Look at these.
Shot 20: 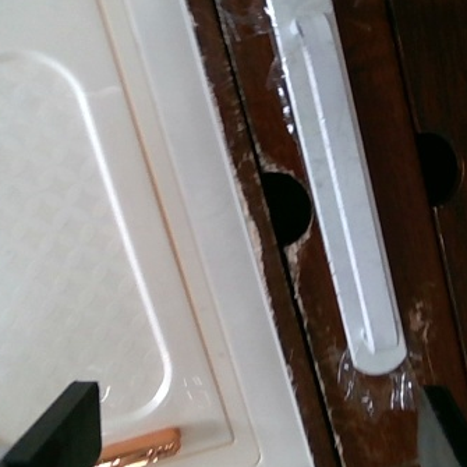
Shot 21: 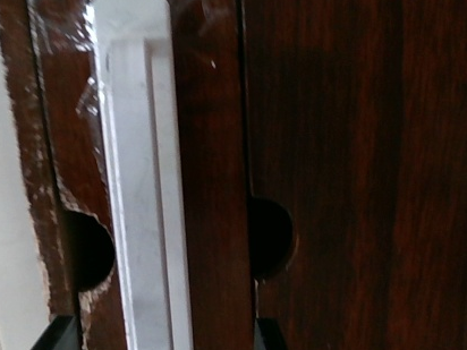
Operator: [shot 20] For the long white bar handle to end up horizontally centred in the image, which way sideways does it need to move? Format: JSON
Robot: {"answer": "left"}
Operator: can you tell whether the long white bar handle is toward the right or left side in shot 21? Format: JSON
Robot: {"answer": "left"}
